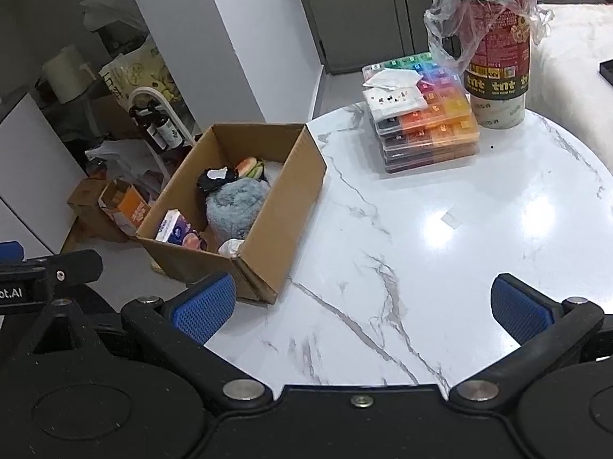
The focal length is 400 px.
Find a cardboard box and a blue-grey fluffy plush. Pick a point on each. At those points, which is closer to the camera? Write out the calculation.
Cardboard box: pixel (260, 269), depth ≈ 38.7 cm
Blue-grey fluffy plush: pixel (233, 208), depth ≈ 44.9 cm
Compare the depths: 38.7 < 44.9
Answer: cardboard box
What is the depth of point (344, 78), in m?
2.135
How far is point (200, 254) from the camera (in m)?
0.373
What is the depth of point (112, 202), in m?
1.387
